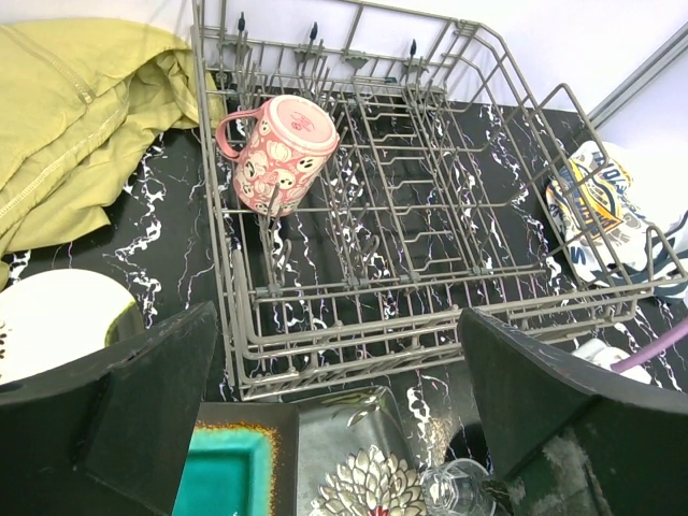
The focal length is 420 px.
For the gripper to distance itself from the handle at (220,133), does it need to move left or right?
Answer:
Right
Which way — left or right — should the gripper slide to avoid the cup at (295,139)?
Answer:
Right
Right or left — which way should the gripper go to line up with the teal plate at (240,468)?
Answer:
Left
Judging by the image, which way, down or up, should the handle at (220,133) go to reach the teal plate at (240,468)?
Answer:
Down
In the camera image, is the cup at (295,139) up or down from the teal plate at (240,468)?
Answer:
Up
